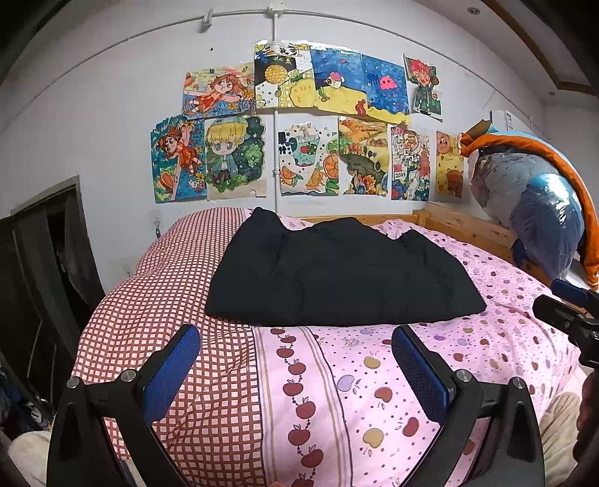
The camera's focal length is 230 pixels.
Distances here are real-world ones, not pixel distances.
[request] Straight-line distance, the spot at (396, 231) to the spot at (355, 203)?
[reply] roughly 12 in
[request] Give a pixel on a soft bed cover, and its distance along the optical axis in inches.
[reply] (374, 374), 9 in
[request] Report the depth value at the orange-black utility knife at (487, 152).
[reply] There isn't an orange-black utility knife in this view.
